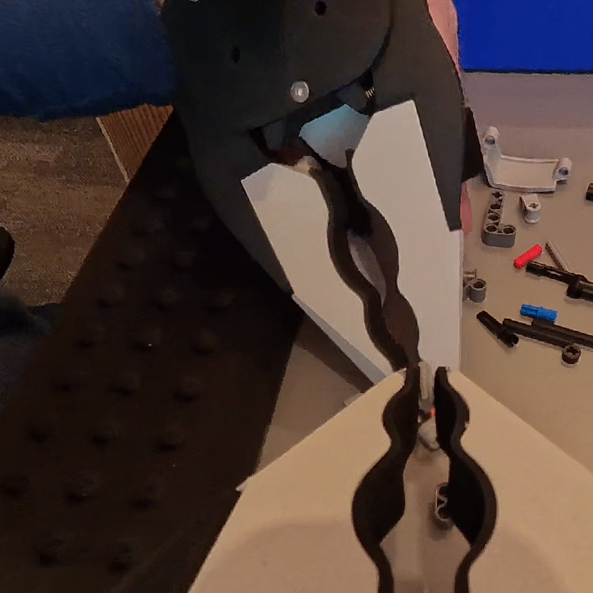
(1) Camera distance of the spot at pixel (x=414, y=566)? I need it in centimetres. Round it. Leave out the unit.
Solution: 19
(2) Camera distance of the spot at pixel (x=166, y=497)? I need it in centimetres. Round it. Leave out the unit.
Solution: 21
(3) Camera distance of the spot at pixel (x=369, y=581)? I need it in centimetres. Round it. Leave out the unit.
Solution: 7
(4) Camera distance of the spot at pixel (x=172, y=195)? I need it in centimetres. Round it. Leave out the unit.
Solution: 32
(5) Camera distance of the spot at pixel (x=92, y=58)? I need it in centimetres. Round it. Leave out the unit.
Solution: 38
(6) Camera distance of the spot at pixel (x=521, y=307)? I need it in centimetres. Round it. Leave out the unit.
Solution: 26
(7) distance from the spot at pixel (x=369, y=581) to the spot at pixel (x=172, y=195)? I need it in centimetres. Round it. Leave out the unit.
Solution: 27
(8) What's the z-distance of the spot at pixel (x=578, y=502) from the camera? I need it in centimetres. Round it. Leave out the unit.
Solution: 8
